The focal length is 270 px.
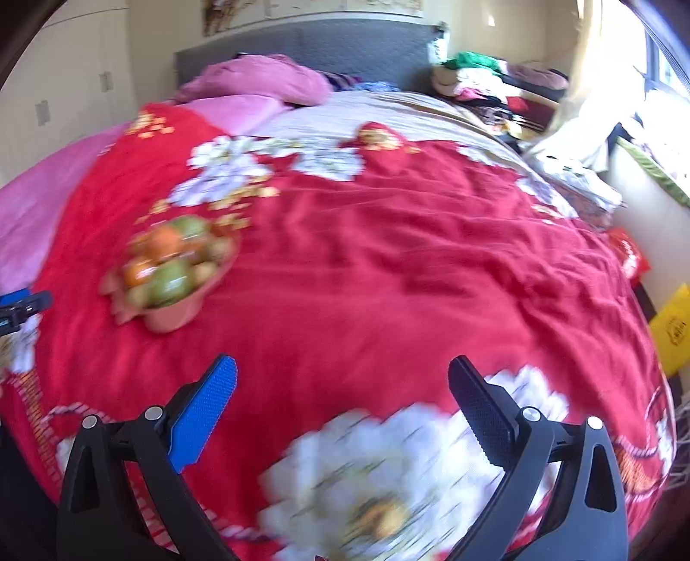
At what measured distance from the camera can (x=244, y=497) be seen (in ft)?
0.339

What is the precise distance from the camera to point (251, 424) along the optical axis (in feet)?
0.433

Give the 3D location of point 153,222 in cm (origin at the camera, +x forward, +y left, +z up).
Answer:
(28.5, 25.5, 8.5)

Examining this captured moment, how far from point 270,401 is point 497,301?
0.593 feet

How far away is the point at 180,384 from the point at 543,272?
0.317m

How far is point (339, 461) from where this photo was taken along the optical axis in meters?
0.114

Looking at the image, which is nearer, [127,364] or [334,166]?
[127,364]

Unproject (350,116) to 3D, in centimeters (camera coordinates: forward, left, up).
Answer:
(71.7, -2.7, 53.3)

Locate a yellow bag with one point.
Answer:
(673, 332)

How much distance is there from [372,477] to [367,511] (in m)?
0.019

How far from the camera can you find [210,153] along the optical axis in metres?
0.450

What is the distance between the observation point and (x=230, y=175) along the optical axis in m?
0.358

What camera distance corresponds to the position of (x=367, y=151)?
0.369 metres

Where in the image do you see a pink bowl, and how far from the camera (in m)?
(173,317), 0.173 m

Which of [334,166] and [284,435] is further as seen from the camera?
[334,166]

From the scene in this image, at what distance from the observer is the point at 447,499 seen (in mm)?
94

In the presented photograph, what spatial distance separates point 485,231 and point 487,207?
57mm

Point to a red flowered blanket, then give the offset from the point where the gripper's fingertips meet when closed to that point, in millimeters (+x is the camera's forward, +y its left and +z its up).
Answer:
(388, 268), offset (87, -38, 50)

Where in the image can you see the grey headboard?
(324, 48)

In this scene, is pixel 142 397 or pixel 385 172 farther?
pixel 385 172

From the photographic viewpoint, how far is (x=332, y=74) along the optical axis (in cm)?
131.6
